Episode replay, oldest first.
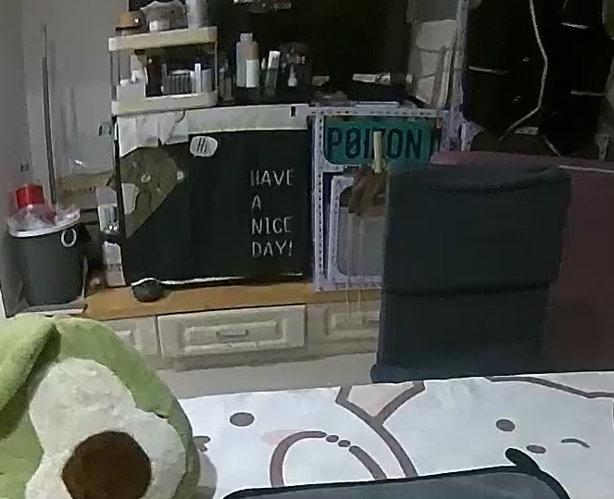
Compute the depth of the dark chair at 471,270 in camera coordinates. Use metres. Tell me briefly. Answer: That's 1.36m.
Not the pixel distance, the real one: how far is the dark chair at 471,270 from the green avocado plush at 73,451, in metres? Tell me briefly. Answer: Roughly 1.02m in a straight line.
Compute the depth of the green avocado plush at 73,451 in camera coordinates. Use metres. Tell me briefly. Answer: 0.47m from the camera.
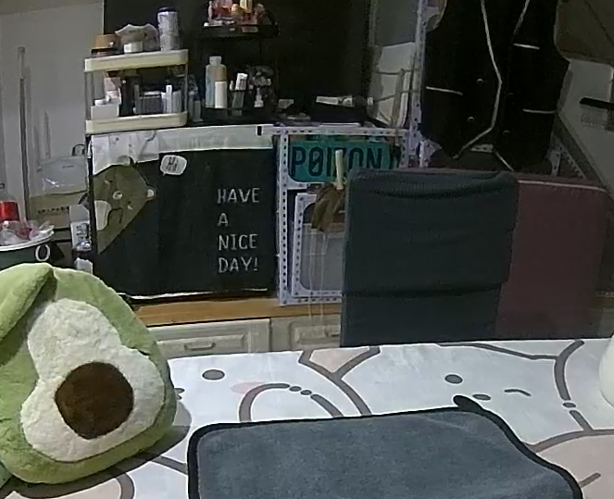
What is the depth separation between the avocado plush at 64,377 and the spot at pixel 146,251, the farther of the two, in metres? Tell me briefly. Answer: by 1.76m
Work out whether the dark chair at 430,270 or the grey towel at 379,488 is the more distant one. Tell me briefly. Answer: The dark chair sits farther back.
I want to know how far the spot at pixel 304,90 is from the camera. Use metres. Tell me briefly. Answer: Maybe 2.54m.
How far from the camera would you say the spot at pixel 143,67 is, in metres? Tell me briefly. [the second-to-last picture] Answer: Its depth is about 2.11m.
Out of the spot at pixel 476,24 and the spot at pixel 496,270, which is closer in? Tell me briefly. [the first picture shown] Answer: The spot at pixel 496,270.
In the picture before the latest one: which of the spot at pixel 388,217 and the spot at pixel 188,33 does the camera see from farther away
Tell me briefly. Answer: It would be the spot at pixel 188,33.
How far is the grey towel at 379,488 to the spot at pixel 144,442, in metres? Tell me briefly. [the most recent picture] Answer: That's roughly 0.21m.
